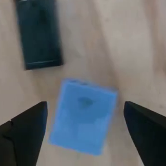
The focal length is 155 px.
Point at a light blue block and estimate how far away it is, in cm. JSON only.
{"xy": [81, 115], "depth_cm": 11.3}
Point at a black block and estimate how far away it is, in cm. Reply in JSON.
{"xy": [38, 37], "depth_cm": 11.9}
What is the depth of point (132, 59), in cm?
13.3
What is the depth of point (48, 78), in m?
0.140
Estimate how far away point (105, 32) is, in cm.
13.1
